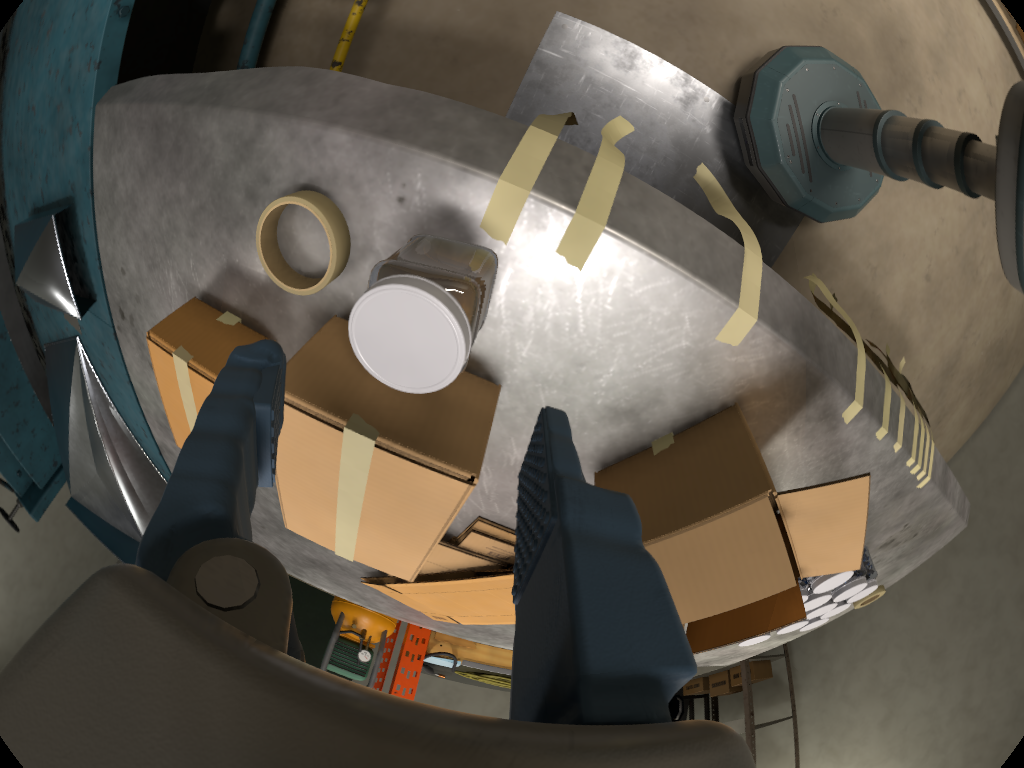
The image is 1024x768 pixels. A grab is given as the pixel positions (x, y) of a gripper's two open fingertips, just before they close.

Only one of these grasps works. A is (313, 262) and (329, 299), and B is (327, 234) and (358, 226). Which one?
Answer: B

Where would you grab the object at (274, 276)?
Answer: [[300, 165], [310, 228]]

